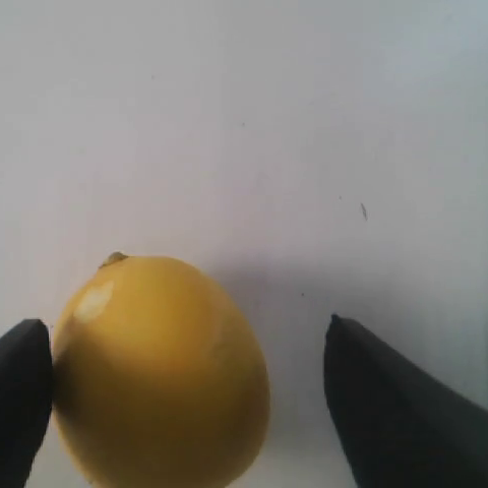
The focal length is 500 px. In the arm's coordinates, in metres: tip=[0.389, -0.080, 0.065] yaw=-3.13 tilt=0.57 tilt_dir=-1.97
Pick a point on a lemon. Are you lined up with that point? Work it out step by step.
Lemon: pixel (165, 380)
Spot straight below the gripper: (189, 355)
Error right in the image ≈ -0.008 m
Error up in the image ≈ -0.005 m
Image right, in the arm's axes = (cos(yaw), sin(yaw)) = (cos(-3.13), sin(-3.13)) = (-1.000, -0.012)
Image up, in the arm's axes = (-sin(yaw), cos(yaw)) = (0.012, -1.000)
Move = error right × image right + error up × image up = -0.008 × (-1.000, -0.012) + (-0.005) × (0.012, -1.000) = (0.008, 0.005) m
New position = tip + move = (0.389, -0.080) + (0.008, 0.005) = (0.397, -0.075) m
Length of the move = √(0.008² + 0.005²) = 0.009 m
Lined up (within 0.02 m)? 0.009 < 0.02, so yes
